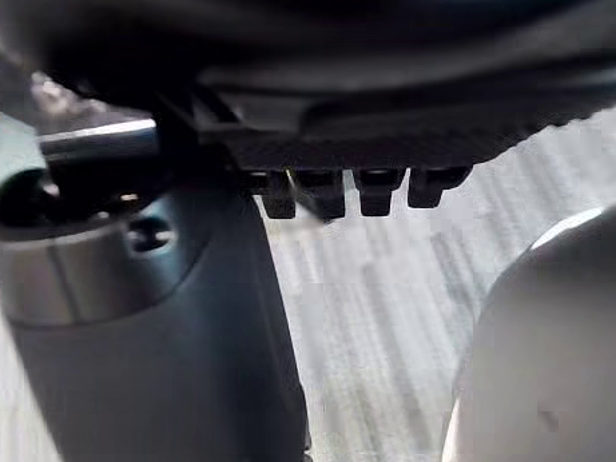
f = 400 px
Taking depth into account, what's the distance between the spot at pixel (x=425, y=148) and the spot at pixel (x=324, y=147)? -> ~0.016m
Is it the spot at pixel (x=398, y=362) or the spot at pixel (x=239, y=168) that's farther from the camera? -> the spot at pixel (x=398, y=362)
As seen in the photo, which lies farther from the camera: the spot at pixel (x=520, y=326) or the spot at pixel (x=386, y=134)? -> the spot at pixel (x=520, y=326)
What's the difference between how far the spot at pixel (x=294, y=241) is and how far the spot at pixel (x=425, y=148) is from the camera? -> ~0.676m
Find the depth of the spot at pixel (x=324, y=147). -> ~0.064m
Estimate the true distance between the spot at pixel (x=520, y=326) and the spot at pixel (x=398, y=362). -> ~0.496m
